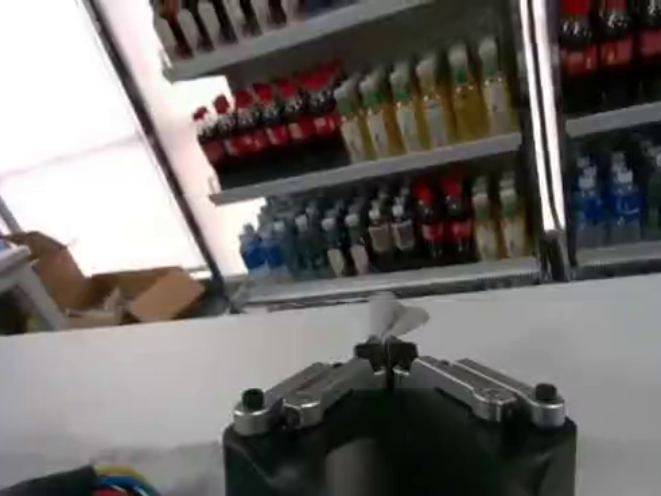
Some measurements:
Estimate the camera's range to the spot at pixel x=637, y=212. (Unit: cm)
95.4 cm
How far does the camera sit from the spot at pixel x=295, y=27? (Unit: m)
1.059 m
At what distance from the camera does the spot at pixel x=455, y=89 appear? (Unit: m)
1.010 m
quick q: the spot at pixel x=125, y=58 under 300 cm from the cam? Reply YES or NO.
YES
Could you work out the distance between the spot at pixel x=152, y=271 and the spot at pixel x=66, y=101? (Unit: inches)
34.5 in
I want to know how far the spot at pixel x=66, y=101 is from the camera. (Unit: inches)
85.3 in
